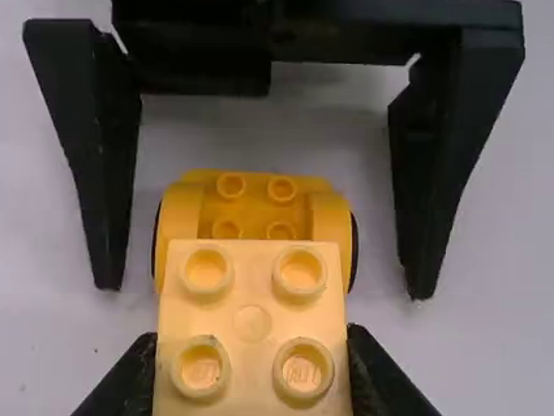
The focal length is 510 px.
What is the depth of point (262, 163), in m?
0.193
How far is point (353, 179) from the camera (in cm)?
19.1
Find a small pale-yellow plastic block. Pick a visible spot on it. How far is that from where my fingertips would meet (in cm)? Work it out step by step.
Where the fingertips would meet: pixel (252, 358), depth ≈ 9.5 cm
Small pale-yellow plastic block: pixel (252, 406), depth ≈ 7.7 cm
Ahead = object depth − fingertip depth = 7.7 − 9.5 = -1.8 cm
Right of the fingertips ≈ 0.0 cm
Down from the fingertips ≈ 0.1 cm
Distance = √(ahead² + right² + down²) = √((-1.8)² + 0.0² + 0.1²) = 1.8 cm
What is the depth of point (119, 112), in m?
0.162
